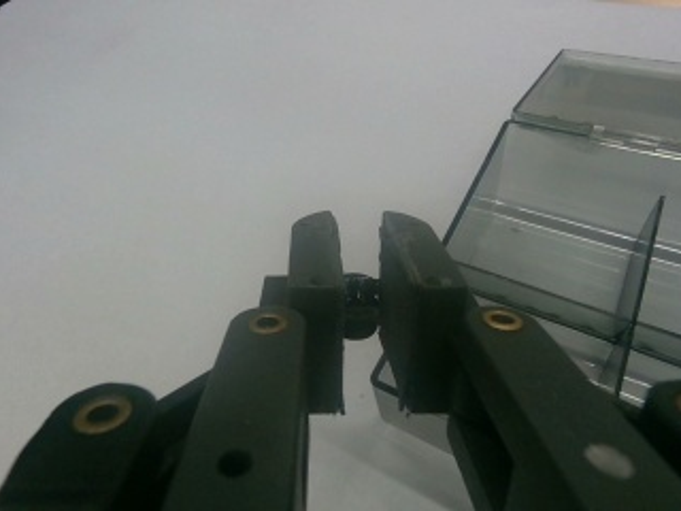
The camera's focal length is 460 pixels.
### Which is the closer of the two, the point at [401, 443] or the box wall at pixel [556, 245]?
the point at [401, 443]

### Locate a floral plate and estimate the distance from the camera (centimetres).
I can't tell, because I don't see any floral plate.

